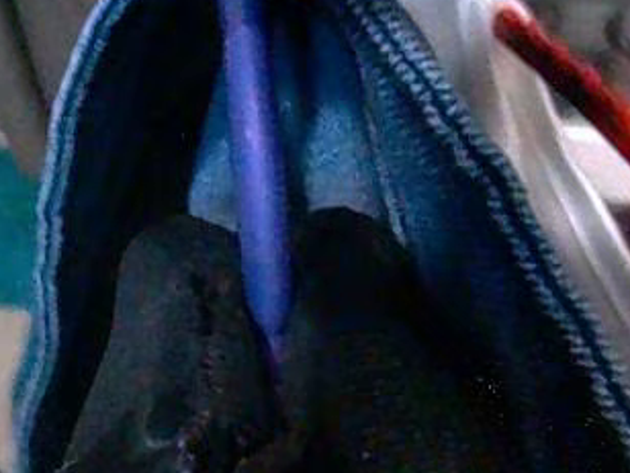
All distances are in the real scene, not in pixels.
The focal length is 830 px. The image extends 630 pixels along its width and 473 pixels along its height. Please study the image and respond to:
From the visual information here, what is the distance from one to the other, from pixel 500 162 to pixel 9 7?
3.267 feet

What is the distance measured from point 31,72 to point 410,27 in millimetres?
1032

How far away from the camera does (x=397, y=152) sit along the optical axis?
0.09m

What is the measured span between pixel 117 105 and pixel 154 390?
5.1 centimetres

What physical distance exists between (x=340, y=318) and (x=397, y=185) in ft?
0.08

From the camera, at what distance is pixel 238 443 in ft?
0.20

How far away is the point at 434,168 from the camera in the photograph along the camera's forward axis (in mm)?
88

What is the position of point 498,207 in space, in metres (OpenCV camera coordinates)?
(0.018, -0.003, 0.084)

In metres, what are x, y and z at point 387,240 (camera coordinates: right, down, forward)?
(0.007, 0.000, 0.088)

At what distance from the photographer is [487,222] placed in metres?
0.09

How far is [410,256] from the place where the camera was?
88 millimetres

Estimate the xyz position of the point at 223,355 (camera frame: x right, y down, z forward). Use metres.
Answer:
(-0.007, 0.009, 0.067)

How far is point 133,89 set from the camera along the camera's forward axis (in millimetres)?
103

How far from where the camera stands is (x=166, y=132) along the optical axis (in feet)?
0.37

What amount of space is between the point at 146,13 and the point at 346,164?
30 millimetres

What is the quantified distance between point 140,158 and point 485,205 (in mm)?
49

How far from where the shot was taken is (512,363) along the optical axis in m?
0.08

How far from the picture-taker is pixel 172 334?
0.07m
